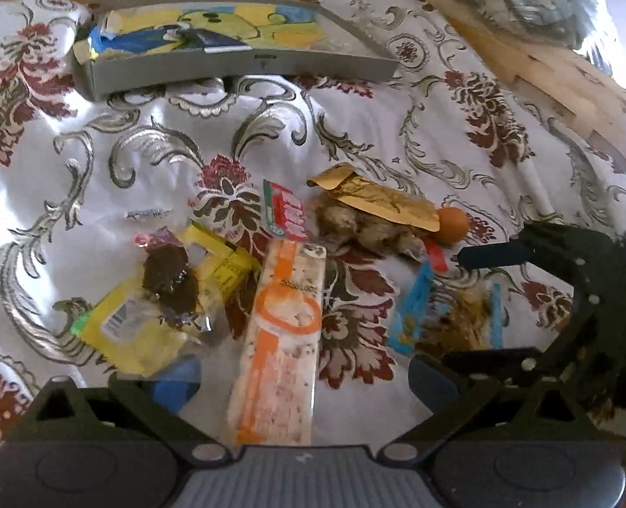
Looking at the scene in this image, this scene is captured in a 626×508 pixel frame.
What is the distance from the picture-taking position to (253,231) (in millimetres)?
223

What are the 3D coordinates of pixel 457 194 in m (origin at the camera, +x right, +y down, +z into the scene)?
(0.151, -0.064, 0.314)

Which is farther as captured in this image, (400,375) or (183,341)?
(400,375)

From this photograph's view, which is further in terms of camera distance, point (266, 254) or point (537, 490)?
point (266, 254)

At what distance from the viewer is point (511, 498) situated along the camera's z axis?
37mm

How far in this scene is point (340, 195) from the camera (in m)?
0.245

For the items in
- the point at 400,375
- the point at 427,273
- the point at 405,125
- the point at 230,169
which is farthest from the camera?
the point at 405,125

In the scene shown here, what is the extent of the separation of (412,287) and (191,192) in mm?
166

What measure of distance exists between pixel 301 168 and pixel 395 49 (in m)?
0.326

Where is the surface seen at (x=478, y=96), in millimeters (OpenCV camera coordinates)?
(230, -224, 376)

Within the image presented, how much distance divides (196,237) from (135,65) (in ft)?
0.589

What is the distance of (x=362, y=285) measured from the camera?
206 millimetres

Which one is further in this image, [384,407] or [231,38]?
[231,38]

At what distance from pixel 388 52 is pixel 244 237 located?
1.081 feet

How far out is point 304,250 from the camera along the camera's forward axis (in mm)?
188

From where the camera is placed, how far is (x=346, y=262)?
0.710ft

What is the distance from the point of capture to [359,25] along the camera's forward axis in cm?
41.9

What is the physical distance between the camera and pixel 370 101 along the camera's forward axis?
322mm

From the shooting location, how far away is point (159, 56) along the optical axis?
225 millimetres

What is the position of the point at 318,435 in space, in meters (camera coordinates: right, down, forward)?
(0.003, 0.085, 0.136)

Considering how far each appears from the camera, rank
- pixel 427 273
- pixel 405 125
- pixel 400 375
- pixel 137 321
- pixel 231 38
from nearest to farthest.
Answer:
pixel 137 321 < pixel 400 375 < pixel 427 273 < pixel 231 38 < pixel 405 125

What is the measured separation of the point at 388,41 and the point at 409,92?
0.436 feet

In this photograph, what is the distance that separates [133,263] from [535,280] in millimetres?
325
